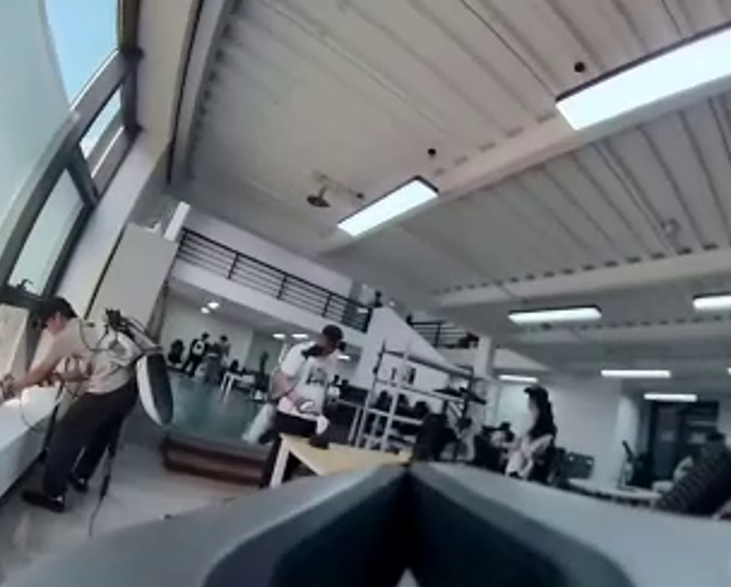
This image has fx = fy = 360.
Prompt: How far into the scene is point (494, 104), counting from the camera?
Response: ~1.83 metres

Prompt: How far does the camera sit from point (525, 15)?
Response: ~1.28 metres

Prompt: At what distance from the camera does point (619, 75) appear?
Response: ~1.08 metres

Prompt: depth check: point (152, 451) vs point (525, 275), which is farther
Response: Point (525, 275)

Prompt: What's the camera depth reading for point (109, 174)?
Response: ~2.35 metres

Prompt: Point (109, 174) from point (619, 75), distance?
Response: ~3.16 metres

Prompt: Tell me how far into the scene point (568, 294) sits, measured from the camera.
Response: ~3.59 metres

